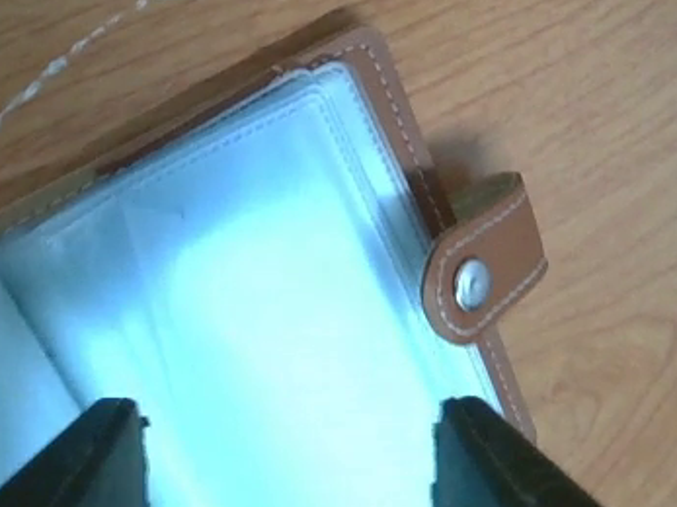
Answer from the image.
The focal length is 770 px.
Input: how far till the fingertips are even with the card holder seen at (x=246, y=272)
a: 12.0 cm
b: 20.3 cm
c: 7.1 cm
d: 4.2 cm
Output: d
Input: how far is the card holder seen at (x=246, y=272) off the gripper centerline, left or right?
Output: left by 0.7 cm
